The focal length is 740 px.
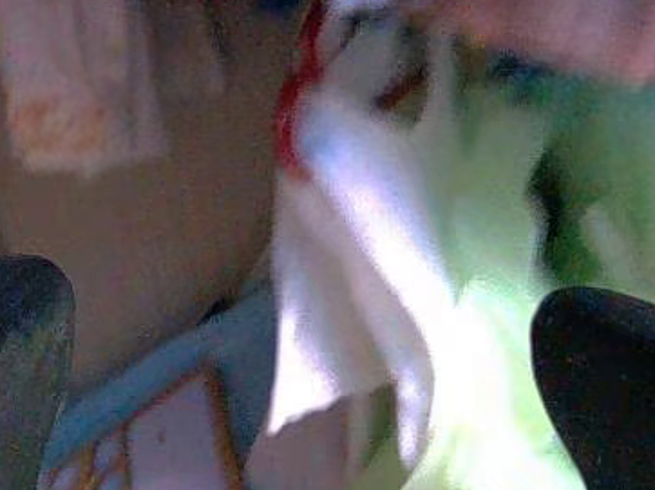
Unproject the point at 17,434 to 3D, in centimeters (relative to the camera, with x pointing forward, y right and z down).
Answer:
(7.7, -3.4, 2.1)

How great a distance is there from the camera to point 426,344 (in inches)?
10.82

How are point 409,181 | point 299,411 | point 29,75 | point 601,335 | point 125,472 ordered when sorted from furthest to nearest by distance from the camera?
point 125,472
point 29,75
point 299,411
point 409,181
point 601,335

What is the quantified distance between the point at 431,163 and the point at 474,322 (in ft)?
0.208

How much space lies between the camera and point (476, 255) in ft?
0.927

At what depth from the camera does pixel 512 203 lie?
300 millimetres

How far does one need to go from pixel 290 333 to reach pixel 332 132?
0.094 meters

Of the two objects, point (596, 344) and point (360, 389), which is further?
point (360, 389)

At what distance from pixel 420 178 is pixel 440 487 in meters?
0.111

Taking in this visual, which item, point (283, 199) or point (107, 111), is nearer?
point (283, 199)

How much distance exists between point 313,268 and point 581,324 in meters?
0.190

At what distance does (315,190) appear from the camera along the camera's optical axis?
25.6 centimetres

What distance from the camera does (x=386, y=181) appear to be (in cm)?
25.0

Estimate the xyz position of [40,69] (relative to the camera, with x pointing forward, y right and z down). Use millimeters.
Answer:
(388, -156, -95)

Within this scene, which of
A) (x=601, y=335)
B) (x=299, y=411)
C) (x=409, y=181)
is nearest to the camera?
(x=601, y=335)

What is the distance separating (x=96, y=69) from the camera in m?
0.390

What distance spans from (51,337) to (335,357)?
0.720 feet

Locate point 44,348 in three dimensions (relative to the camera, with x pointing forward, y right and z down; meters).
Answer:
(0.084, -0.034, 0.012)

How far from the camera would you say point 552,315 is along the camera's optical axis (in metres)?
0.103

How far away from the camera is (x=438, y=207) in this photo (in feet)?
0.910

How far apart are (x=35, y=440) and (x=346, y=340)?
0.712ft

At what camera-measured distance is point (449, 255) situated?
0.901ft

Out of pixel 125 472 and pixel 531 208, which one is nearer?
pixel 531 208
